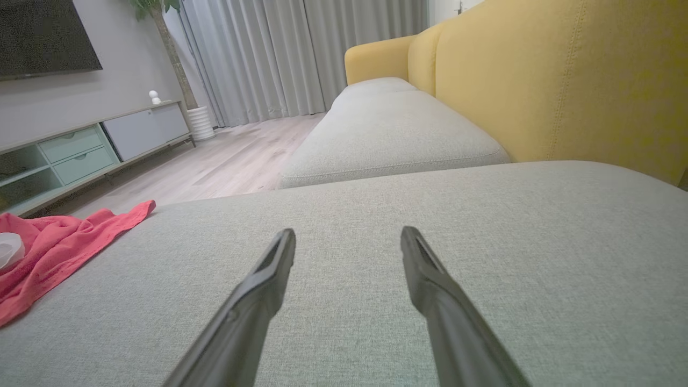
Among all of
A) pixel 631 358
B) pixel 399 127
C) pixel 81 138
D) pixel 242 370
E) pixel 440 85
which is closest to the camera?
pixel 242 370

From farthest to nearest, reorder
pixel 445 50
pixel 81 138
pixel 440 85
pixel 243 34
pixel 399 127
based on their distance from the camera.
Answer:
pixel 243 34 > pixel 81 138 > pixel 440 85 > pixel 445 50 > pixel 399 127

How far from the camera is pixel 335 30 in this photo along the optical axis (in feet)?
10.26

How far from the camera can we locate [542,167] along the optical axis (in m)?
0.39

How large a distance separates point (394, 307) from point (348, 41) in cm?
368.5

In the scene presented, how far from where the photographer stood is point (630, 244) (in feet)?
0.73

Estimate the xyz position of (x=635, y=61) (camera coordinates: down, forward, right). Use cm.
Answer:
(-25.3, 40.3, 47.8)

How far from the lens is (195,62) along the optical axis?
331.1 cm

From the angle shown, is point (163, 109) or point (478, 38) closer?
point (478, 38)

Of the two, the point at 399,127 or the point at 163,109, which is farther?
the point at 163,109

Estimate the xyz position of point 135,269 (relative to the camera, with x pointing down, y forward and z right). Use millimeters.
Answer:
(63, 299, -241)

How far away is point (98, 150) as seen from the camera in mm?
1839

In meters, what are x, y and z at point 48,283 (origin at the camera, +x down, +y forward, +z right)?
(0.082, 0.299, -0.356)

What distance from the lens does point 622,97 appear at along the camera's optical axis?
17.00 inches

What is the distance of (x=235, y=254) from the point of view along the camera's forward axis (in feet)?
0.94

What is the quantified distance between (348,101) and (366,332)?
1398 mm

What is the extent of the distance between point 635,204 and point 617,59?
30.9cm

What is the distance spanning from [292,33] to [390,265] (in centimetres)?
373.9

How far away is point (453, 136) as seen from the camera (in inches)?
24.65

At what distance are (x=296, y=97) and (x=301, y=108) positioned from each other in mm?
150

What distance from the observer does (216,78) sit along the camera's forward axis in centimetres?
344.6

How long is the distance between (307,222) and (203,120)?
10.878 ft

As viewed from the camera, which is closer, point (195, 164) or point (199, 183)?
point (199, 183)
